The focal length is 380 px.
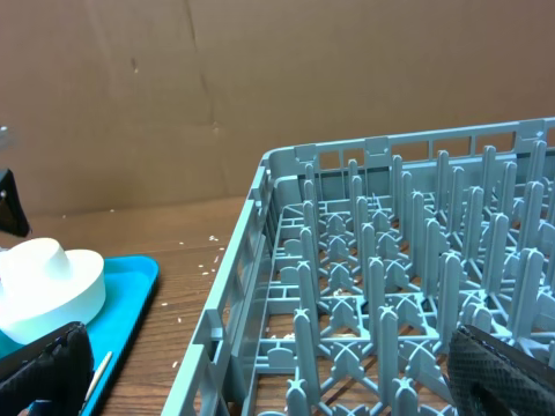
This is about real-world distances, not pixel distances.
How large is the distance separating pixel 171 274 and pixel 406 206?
0.958ft

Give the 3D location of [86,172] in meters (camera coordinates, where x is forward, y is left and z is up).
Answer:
(0.647, 0.335, 0.062)

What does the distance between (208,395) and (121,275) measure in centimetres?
29.7

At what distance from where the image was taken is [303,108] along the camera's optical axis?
0.576m

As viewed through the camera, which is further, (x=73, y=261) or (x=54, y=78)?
(x=54, y=78)

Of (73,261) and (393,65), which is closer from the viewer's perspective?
(73,261)

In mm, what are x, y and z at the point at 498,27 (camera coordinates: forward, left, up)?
(515, -303, 248)

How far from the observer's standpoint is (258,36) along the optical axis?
1.746ft

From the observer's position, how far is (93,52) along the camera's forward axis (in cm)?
55.1

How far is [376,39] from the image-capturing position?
0.529m

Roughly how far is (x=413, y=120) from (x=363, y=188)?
0.151 meters

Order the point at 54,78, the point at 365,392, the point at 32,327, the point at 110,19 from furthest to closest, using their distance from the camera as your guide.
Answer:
1. the point at 54,78
2. the point at 110,19
3. the point at 32,327
4. the point at 365,392

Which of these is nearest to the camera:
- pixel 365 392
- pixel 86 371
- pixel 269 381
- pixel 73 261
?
pixel 86 371

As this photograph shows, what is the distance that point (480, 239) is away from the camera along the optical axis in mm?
384

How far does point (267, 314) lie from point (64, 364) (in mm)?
297

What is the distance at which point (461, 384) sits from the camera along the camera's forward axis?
90 mm

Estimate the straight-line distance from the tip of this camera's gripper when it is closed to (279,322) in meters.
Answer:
0.281

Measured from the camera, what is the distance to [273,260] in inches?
16.92

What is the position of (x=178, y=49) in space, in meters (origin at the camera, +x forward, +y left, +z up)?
(0.544, 0.145, 0.233)

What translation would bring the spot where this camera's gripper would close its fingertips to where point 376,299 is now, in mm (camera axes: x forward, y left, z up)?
(191, -77, -35)

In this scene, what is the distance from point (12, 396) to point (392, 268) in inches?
13.39

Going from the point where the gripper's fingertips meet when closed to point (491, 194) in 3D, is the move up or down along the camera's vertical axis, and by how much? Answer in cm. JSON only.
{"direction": "up", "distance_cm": 5.1}

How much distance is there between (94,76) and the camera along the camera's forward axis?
567 mm

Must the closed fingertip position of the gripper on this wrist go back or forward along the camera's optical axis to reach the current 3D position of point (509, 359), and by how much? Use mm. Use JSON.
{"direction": "back", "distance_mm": 21}

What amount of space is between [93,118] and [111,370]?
1.409ft

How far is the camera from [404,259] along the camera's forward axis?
39.9 cm
